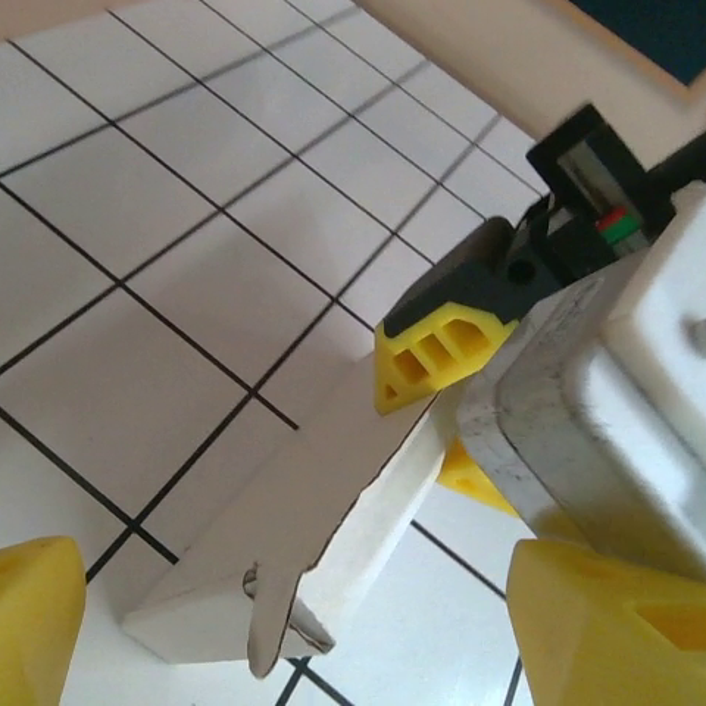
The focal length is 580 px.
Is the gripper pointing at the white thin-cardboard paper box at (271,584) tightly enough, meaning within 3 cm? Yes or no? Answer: no
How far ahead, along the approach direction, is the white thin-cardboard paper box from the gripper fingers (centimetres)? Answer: roughly 3.7 cm
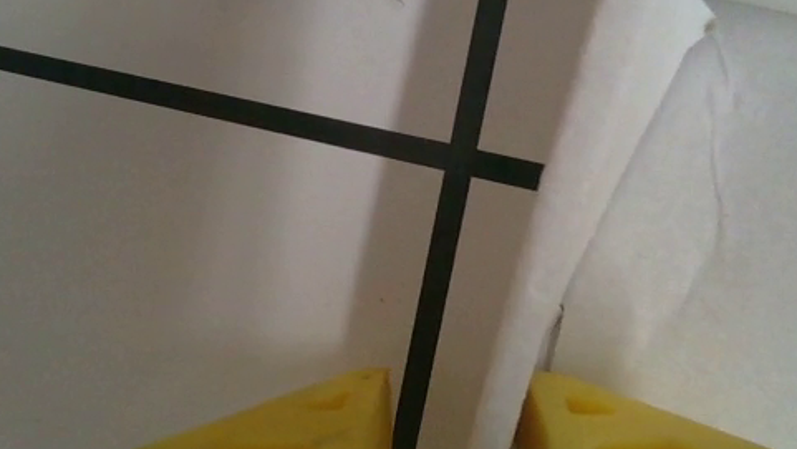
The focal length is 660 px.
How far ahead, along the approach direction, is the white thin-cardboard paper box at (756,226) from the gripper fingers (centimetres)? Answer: roughly 0.5 cm
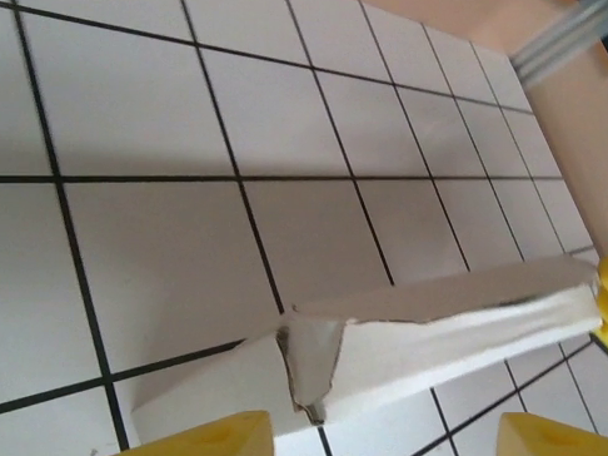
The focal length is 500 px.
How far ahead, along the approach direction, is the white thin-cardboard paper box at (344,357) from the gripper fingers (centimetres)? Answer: roughly 4.6 cm
